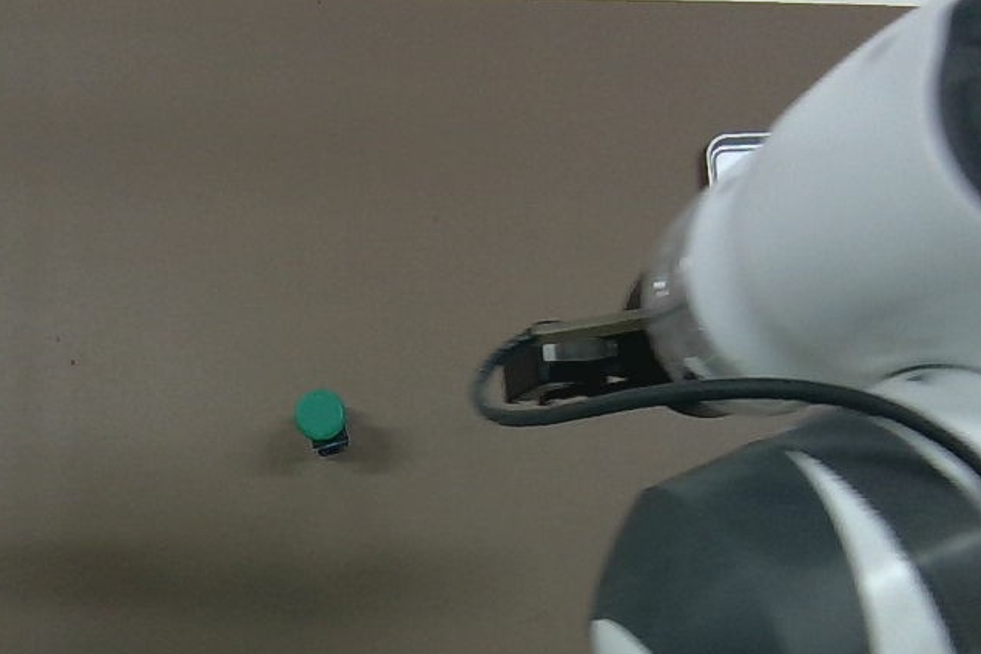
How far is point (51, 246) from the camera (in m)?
0.874
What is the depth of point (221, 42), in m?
0.881
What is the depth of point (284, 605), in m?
0.844
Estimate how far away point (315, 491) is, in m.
0.850
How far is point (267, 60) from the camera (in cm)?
88.2
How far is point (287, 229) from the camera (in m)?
0.875
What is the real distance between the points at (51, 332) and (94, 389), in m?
0.059
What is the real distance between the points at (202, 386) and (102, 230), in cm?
15.8
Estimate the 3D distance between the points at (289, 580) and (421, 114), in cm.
40.1
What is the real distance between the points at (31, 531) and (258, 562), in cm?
18.4
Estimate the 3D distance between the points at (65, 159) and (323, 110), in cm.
21.8
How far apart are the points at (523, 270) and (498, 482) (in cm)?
17.7
